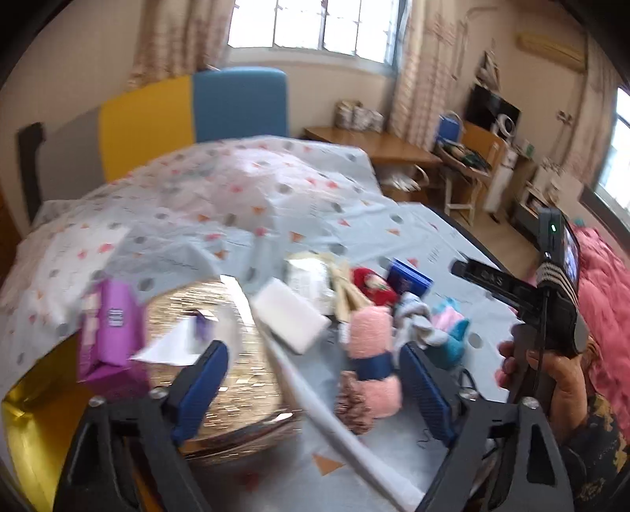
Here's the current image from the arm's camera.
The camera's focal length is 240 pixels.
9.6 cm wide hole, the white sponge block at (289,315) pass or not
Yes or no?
yes
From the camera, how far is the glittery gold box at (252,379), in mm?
Somewhere near 174 mm.
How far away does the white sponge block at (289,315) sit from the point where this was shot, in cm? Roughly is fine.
Roughly 31 cm from the viewpoint.
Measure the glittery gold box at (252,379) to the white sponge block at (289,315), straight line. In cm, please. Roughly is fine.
My estimate is 14 cm.
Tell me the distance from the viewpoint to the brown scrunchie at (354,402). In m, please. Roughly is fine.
Roughly 0.23 m.
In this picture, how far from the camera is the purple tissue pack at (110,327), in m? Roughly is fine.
It's about 0.15 m away.
